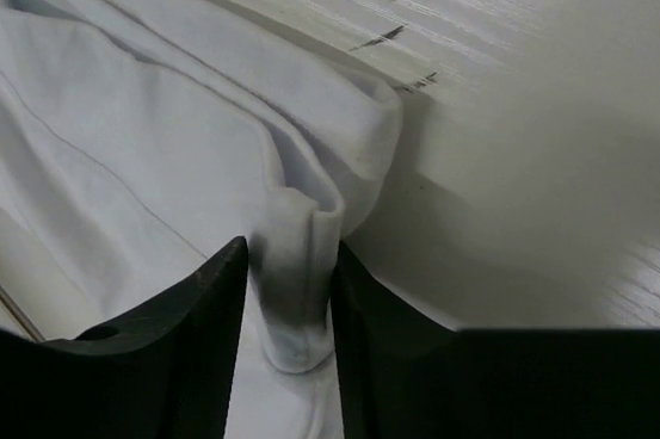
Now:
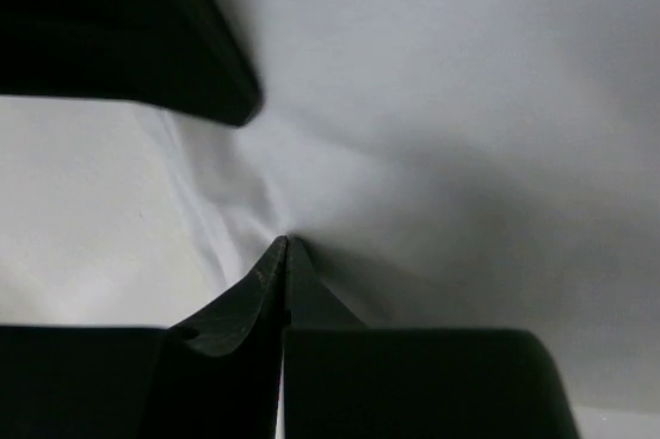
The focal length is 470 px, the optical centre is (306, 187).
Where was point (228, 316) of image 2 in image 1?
on the gripper
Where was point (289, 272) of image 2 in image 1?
on the gripper
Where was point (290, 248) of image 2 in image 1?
on the gripper
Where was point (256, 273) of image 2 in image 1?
on the gripper
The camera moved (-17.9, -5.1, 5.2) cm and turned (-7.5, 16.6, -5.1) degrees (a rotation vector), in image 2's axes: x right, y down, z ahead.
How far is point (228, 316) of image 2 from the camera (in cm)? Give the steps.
Same point in image 1: it moves with the camera, so can't triangulate
Estimated depth ≈ 8.5 cm
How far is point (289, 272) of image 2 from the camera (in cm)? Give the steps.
Same point in image 1: it moves with the camera, so can't triangulate
Estimated depth ≈ 11.4 cm
